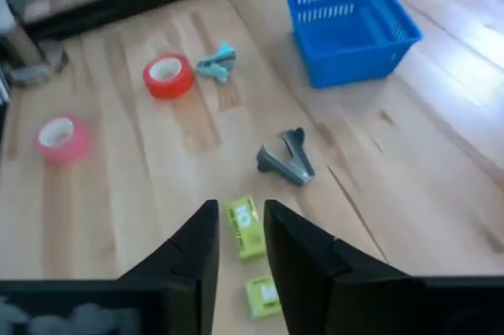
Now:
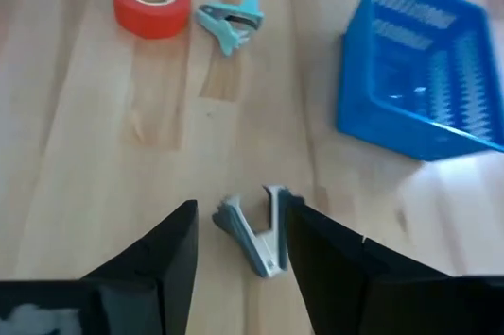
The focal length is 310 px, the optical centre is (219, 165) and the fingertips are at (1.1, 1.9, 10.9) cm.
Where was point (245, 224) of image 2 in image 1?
[278, 159]
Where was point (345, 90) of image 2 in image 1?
[306, 61]
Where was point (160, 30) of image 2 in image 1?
[180, 89]
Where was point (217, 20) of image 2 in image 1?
[210, 66]
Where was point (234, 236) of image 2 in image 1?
[274, 170]
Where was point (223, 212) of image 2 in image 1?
[262, 159]
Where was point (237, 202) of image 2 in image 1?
[267, 149]
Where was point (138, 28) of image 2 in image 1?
[168, 95]
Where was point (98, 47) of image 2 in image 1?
[152, 117]
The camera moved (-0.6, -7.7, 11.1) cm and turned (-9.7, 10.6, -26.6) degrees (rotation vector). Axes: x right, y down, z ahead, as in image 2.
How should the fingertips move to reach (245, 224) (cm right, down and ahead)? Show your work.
In image 1: (278, 159)
Lens distortion: small
Corrected for the turn = (278, 159) rotated by (9.7, -10.6, 26.6) degrees = (231, 122)
Shift in y = 122 - 224 = -102 px
Pixels from centre = 122 - 165 = -43 px
Depth = (focal length * move down - pixels from centre * move ahead) / shift = (310 * (-7.7) - (-43) * 11.1) / (-102) = (-2387 - (-477.3)) / (-102) = -1909.7 / (-102) = 18.7 cm
Right of the camera = (x - centre x) * depth / focal length = (245 - 219) * 18.7 / 310 = 1.6 cm
Down from the camera = (y - centre y) * depth / focal length = (224 - 165) * 18.7 / 310 = 3.6 cm
From the fingertips = (right, down, depth) - fingertips = (1.6, 3.6, 18.7) - (1.1, 1.9, 10.9) = (0.5, 1.7, 7.8) cm
Would closing now pinch that exact spot? no
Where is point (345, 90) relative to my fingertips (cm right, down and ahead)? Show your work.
In image 1: (306, 61)
Lens distortion: small
Corrected for the turn = (306, 61) rotated by (9.7, -10.6, 26.6) degrees = (301, 46)
Shift in x = 301 - 345 = -44 px
Pixels from centre = 301 - 219 = 82 px
Depth = (focal length * move right - pixels from centre * move ahead) / shift = (310 * (-0.6) - 82 * 11.1) / (-44) = (-186 - 910.2) / (-44) = -1096.2 / (-44) = 24.9 cm
Right of the camera ~ 10.3 cm
Down from the camera ~ -6.2 cm
From the fingertips = (right, down, depth) - fingertips = (10.3, -6.2, 24.9) - (1.1, 1.9, 10.9) = (9.2, -8.1, 14.0) cm
Would closing now pinch that exact spot? no
